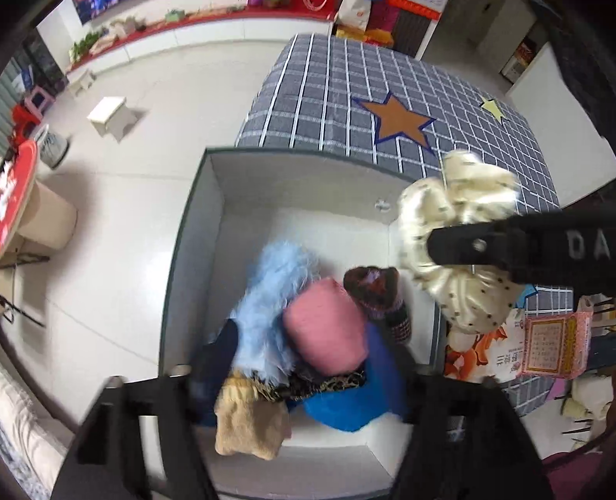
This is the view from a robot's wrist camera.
> Are the camera and the surface at [487, 208] separated by more than 70 millimeters?
1: No
2: Yes
2
> I need the actual distance from the surface at [459, 368] to the surface at [154, 118], not the on-screen one.
1: 3207 millimeters
2: 1515 millimeters
2
> please estimate depth for the surface at [399, 173]
1: 192 millimeters
2: 56 millimeters
3: 104 millimeters
1
> Guess how far the surface at [244, 228] is from the lens.
1: 255 millimeters
2: 181 millimeters
1
> From the camera, how far is the surface at [315, 306]?
1: 164 millimeters
2: 117 millimeters
3: 59 millimeters
4: 83 millimeters
1
> Straight-line distance, the surface at [315, 306] to the surface at [201, 87]?
1: 831 millimeters
2: 2521 millimeters
3: 1448 millimeters
4: 477 millimeters
3
